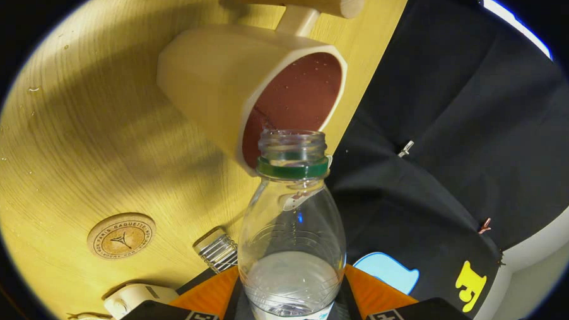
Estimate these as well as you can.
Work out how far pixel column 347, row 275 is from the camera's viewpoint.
Maybe 10.5 centimeters.
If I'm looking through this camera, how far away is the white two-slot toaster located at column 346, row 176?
I can't spot any white two-slot toaster.
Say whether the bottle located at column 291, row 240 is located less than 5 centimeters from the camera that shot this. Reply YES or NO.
NO.
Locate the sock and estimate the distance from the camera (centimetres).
No sock in view, so I can't say.
